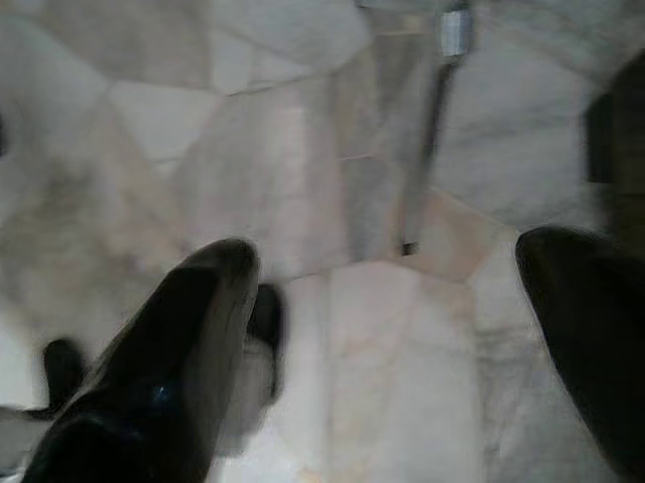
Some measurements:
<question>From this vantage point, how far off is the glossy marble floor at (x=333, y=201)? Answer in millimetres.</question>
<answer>641</answer>
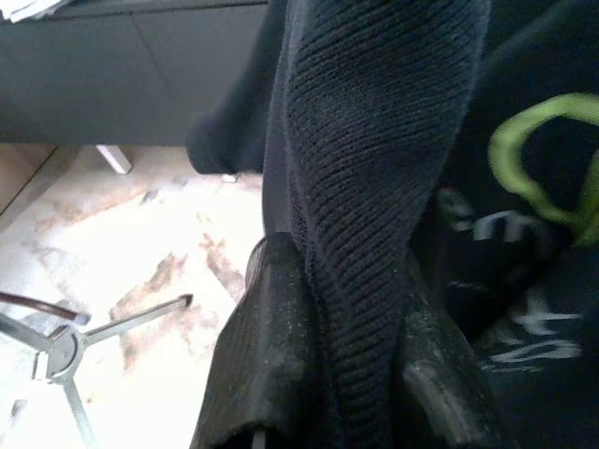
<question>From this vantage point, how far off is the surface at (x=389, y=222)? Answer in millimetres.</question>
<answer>61</answer>
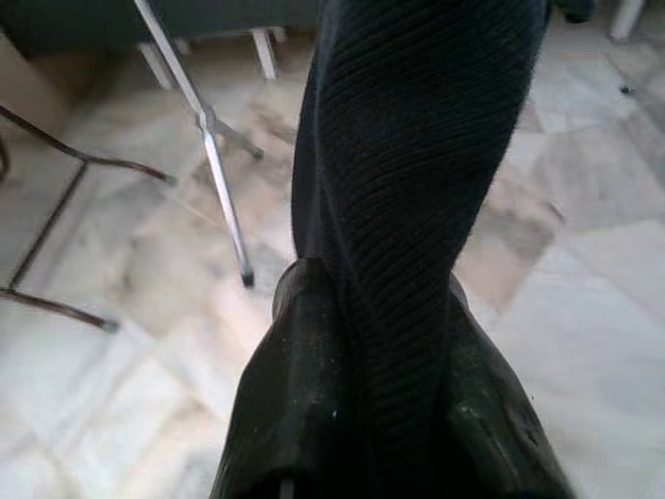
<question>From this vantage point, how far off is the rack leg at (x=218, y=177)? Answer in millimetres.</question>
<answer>884</answer>
